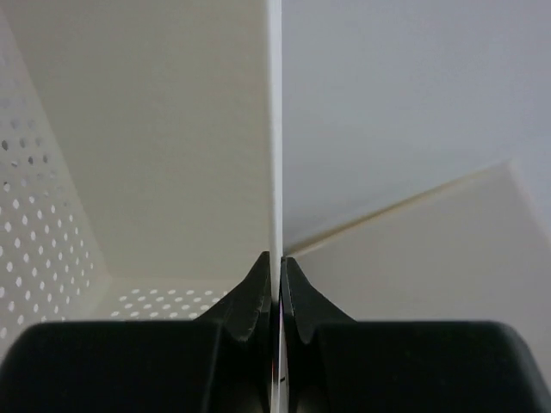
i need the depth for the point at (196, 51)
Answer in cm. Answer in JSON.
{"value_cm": 17.0}
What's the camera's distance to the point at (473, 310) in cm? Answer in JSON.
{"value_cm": 61.3}
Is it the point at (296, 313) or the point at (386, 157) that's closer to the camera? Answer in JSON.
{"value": "point at (296, 313)"}
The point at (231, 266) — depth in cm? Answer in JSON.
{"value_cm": 23.4}
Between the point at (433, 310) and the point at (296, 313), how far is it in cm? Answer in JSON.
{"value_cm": 66.0}
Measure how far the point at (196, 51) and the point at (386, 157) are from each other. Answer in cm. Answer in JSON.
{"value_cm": 48.3}
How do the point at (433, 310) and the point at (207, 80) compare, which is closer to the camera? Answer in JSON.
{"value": "point at (207, 80)"}
